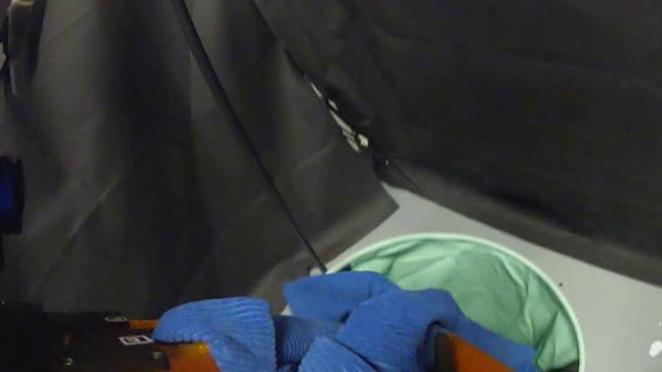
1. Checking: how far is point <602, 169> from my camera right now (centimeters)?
60.3 centimeters.
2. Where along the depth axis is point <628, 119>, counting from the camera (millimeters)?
480 millimeters.
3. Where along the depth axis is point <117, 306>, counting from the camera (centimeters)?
83.4 centimeters.
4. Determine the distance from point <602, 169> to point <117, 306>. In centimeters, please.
130.0 centimeters.
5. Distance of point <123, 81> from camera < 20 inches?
No.
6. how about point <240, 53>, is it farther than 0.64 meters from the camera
Yes.
